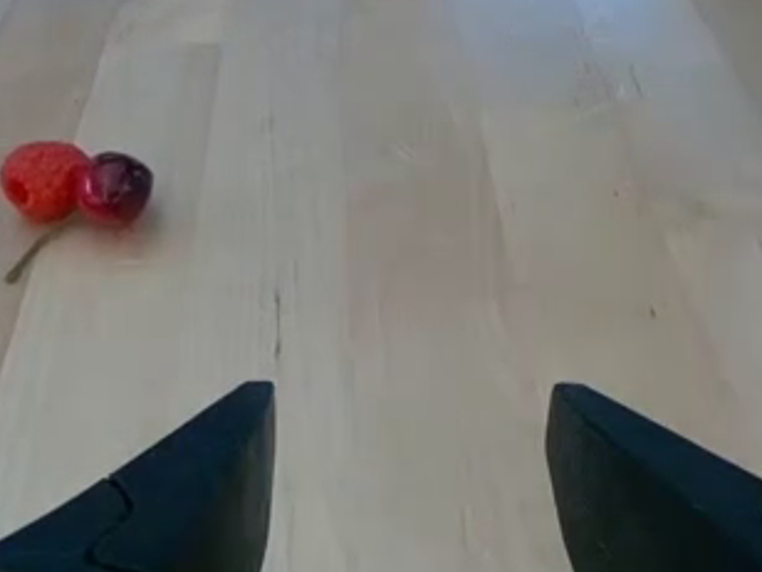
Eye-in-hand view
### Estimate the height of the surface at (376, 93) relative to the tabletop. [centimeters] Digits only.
0.0

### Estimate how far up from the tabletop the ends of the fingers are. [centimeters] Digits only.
7.7

